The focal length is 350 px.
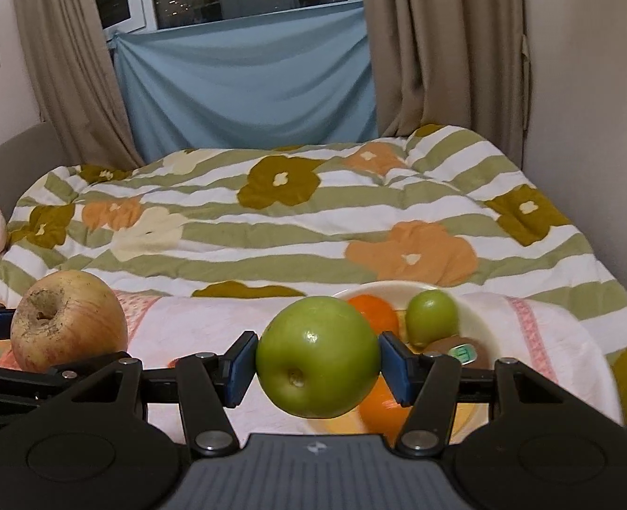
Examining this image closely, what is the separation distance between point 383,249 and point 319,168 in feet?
1.166

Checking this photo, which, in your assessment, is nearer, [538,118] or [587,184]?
[587,184]

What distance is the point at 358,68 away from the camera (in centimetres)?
131.6

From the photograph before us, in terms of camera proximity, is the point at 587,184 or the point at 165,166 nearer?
the point at 587,184

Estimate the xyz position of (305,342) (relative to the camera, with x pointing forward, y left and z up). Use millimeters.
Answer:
(117, 3, -30)

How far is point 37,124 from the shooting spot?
116.3cm

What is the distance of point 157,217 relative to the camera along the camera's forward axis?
97.6 cm

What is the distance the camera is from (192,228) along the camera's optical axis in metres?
0.891

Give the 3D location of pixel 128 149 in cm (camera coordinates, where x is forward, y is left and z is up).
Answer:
(142.4, 86.3, 49.3)

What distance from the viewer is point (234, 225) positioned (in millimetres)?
885

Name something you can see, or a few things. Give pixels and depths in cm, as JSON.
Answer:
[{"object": "cream ceramic bowl", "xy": [481, 327], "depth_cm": 30.3}, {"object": "smooth green apple", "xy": [318, 357], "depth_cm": 11.5}]

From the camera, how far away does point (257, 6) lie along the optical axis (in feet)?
3.941

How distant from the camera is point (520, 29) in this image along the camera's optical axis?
3.107 feet

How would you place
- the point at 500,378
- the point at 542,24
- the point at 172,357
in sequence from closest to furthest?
the point at 500,378, the point at 172,357, the point at 542,24

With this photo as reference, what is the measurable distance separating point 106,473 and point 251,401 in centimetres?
28.1

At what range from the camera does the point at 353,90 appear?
137.6cm

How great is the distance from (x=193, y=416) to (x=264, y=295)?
24.82 inches

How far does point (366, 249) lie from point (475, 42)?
961mm
